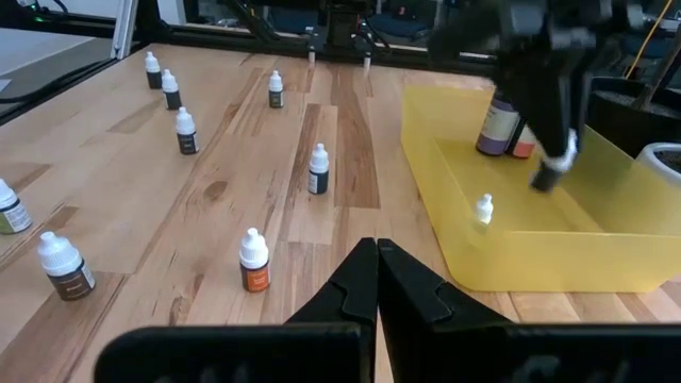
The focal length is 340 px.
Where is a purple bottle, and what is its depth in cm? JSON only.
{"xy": [502, 117], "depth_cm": 40.2}
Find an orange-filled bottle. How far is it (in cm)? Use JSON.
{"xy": [253, 253], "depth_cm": 22.3}
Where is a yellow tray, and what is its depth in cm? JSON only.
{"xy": [582, 238], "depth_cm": 22.5}
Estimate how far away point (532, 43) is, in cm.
21.0
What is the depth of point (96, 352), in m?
0.195
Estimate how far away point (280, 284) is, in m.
0.244
